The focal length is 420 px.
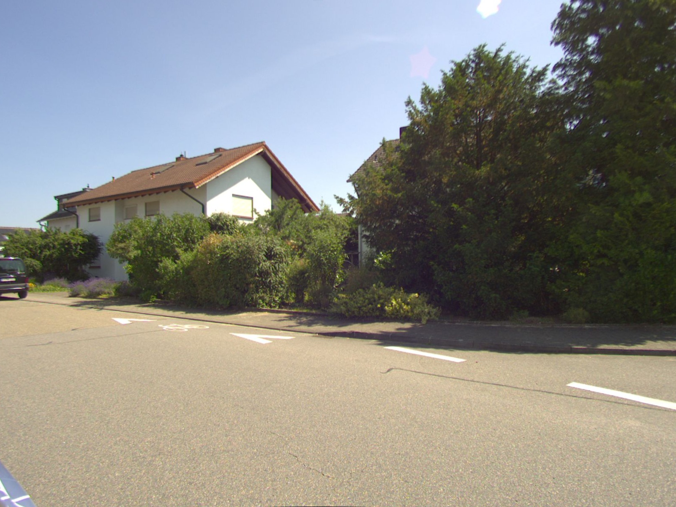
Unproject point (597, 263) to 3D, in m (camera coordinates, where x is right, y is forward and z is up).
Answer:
(5.68, 9.50, -0.21)

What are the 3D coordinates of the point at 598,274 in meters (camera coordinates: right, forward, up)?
(5.90, 9.81, -0.47)

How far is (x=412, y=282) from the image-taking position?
11.8 metres

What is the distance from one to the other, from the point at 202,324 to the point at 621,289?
9520 mm

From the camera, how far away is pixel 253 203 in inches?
996

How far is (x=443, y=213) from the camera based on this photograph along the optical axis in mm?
11239

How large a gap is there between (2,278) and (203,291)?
1054cm

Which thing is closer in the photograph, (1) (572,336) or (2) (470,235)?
(1) (572,336)

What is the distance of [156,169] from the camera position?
30.3 m

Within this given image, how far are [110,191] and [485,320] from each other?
2553 centimetres

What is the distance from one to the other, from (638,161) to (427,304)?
516 cm

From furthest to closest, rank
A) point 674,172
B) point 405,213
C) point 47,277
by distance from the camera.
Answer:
point 47,277 > point 405,213 > point 674,172

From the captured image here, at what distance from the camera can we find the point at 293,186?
27735 millimetres

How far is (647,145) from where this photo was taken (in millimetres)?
9005

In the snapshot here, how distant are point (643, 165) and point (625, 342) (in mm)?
3746

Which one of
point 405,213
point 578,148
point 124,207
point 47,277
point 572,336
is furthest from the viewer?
point 124,207

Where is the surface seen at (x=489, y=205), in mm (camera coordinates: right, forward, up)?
(3872, 10989, 1211)

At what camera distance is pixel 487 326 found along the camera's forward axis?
30.3 feet

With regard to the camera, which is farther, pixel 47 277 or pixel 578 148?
pixel 47 277

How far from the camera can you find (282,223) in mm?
23261

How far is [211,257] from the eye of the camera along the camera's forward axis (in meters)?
13.5

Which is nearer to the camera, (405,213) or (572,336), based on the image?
(572,336)

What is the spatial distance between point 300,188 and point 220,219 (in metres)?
10.6
